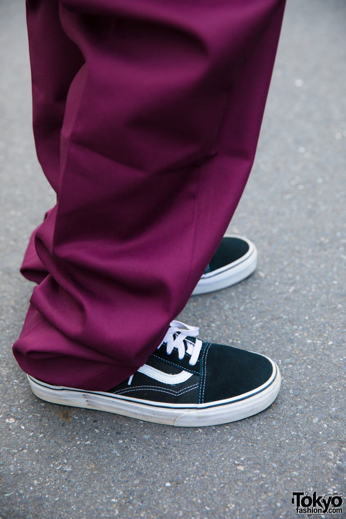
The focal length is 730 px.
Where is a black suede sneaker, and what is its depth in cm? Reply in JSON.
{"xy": [183, 385], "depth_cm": 83.6}
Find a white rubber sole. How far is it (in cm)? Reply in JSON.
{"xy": [164, 409], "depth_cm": 83.3}
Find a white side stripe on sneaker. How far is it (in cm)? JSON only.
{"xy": [165, 376], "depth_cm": 83.8}
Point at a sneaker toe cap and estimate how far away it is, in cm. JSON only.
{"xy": [232, 372], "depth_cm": 84.8}
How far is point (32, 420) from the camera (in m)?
0.86
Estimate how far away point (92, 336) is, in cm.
76.7
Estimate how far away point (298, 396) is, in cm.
87.5
